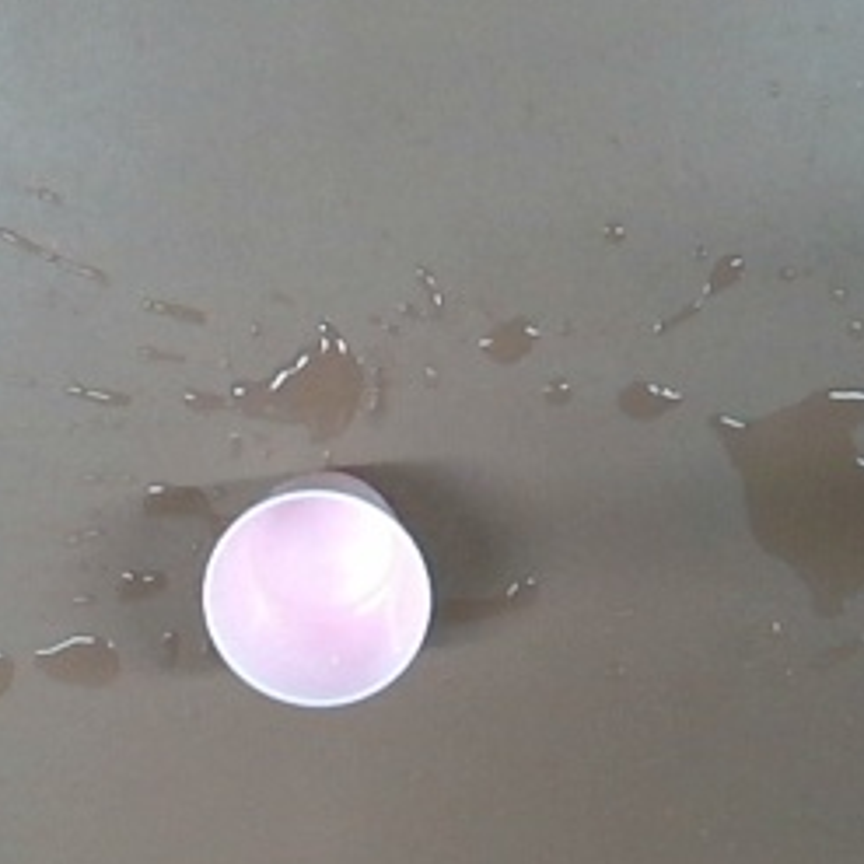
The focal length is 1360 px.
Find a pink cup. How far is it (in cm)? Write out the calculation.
Position in the image: (323, 592)
Endpoints: (266, 497), (367, 697)
Span in the image = sqrt((367 - 266)^2 + (697 - 497)^2) = 224 px
Real span ≈ 7.8 cm
Depth = focal length * real span / span in the image = 1360 * 7.8 / 224 = 47.4 cm
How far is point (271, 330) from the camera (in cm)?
51.6
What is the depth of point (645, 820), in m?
0.579
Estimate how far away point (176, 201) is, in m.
0.502
